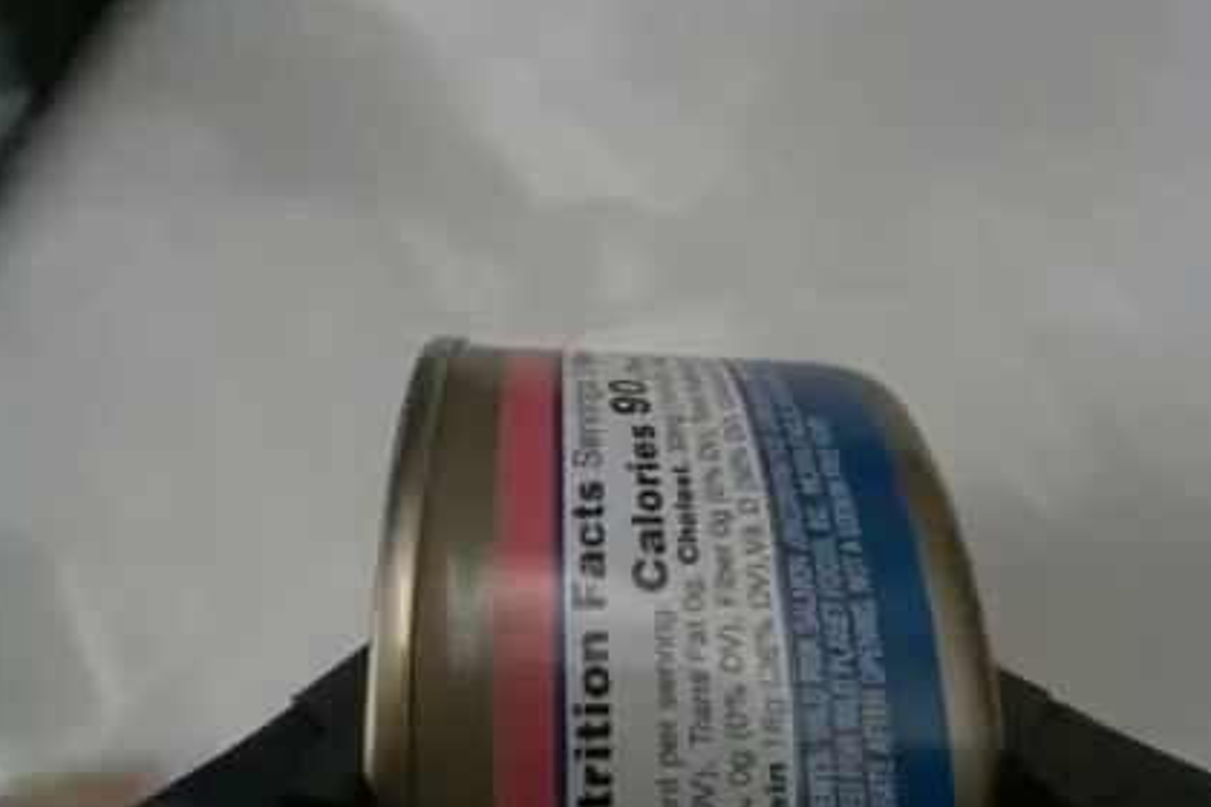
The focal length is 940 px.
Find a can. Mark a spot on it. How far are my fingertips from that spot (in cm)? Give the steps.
Where the fingertips would meet: pixel (634, 633), depth ≈ 11.0 cm
Can: pixel (684, 721), depth ≈ 6.2 cm
Ahead = object depth − fingertip depth = 6.2 − 11.0 = -4.8 cm
Right of the fingertips ≈ -0.1 cm
Down from the fingertips ≈ -0.2 cm
Straight-line distance = √(ahead² + right² + down²) = √((-4.8)² + (-0.1)² + (-0.2)²) = 4.8 cm
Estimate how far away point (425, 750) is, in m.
0.061
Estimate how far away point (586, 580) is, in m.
0.065
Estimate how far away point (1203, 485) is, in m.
0.145
